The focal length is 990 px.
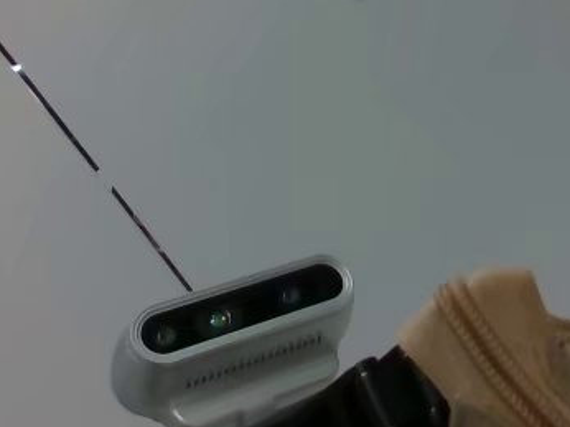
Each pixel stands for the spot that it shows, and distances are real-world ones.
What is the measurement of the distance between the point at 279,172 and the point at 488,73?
18.2cm

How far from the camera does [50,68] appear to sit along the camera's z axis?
0.77 meters

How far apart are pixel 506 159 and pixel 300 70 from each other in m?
0.18

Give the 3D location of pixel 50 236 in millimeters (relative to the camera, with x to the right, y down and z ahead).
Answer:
(-176, 17, 778)

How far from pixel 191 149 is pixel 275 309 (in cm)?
35.7

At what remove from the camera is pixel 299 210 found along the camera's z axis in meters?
0.78

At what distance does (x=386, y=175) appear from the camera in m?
0.77

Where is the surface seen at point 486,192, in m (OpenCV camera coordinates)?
(0.159, -0.016, 0.776)

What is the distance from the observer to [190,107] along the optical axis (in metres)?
0.77

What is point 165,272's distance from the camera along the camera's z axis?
2.556 feet

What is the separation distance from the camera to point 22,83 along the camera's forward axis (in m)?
0.77

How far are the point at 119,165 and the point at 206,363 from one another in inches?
15.39

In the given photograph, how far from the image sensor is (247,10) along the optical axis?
762 mm

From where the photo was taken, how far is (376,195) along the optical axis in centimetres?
77.6

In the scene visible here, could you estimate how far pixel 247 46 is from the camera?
0.77 metres

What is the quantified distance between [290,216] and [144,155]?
0.12 m

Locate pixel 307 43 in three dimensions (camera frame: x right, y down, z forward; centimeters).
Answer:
(1.7, -13.1, 76.5)

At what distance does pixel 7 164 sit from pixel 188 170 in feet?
0.44
